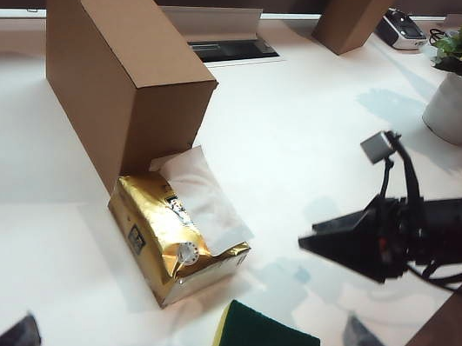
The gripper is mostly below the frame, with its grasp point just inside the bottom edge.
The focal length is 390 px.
What up/down adjustment of the end effector, in its own frame, centers it on the sponge (cm)? A rough figure will do. -> 26 centimetres down.
What's the range from the camera to the pack (cm)? A rough figure will do. -> 39 centimetres.
Find the left/right offset of the box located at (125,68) relative to the tips of the gripper. I need it in cm. A rough figure will do. -> 9 centimetres to the left.
does the tool need to go right to center on the pack
Reply YES or NO. -> NO.
how far in front of the tool tip is the sponge, along the approach
I need it in cm. A rough figure will do. -> 19 centimetres.
